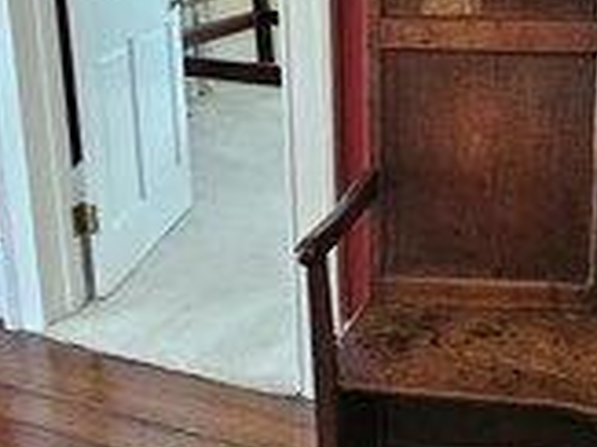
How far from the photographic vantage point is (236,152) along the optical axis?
454cm

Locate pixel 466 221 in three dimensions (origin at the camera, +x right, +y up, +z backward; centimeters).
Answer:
(35, 1, -191)

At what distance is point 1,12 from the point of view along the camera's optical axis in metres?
2.60

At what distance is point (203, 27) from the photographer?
5.28m

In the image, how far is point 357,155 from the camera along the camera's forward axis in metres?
2.21

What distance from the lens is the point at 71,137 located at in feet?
9.56

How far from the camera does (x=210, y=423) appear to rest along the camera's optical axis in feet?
7.96

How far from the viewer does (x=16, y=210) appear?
283 cm

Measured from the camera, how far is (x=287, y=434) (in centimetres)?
236

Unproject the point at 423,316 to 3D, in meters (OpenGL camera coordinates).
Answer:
(0.26, -0.18, -1.91)

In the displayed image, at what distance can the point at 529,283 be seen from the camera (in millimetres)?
1905

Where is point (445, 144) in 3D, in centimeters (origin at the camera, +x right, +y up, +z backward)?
(30, 16, -189)

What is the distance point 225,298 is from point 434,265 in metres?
1.16
